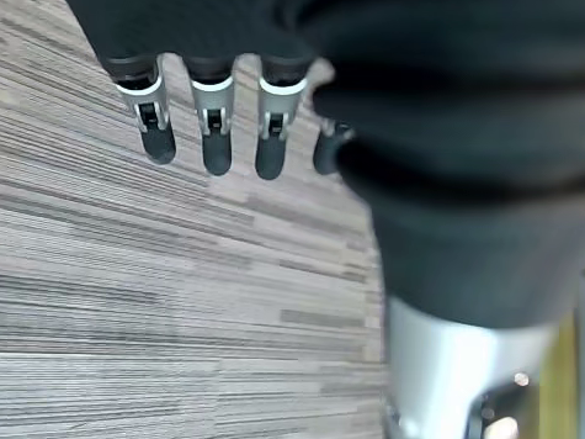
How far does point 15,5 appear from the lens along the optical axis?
56.0cm

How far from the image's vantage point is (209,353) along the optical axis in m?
0.724

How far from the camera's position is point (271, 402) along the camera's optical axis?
31.58 inches

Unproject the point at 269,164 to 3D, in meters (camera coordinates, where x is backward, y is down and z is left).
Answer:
(-0.165, -0.023, 0.010)

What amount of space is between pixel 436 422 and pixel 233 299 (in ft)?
2.320

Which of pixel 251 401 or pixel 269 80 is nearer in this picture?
pixel 269 80

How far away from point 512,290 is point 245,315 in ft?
2.472

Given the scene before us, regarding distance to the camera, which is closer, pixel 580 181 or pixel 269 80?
pixel 580 181

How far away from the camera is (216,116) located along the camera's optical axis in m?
0.150

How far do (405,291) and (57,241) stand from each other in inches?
24.62

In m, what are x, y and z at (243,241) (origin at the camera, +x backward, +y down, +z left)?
(-0.798, 0.046, 0.104)

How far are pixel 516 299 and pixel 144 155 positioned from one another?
69.2cm

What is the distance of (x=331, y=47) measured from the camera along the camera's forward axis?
0.204ft

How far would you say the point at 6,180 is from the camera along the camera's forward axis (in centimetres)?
53.3

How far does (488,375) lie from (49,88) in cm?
69.1

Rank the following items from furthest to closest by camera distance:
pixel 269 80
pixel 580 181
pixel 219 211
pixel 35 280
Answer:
pixel 219 211, pixel 35 280, pixel 269 80, pixel 580 181

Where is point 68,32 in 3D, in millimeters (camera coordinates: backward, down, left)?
(-605, -298, 359)

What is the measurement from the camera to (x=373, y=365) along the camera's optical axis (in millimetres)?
1027

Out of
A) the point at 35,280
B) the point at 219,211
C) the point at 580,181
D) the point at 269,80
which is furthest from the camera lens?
the point at 219,211

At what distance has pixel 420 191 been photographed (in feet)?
0.206

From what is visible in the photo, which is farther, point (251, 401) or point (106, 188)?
point (251, 401)

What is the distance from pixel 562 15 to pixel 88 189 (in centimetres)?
66.9

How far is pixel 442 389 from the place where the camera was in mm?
84
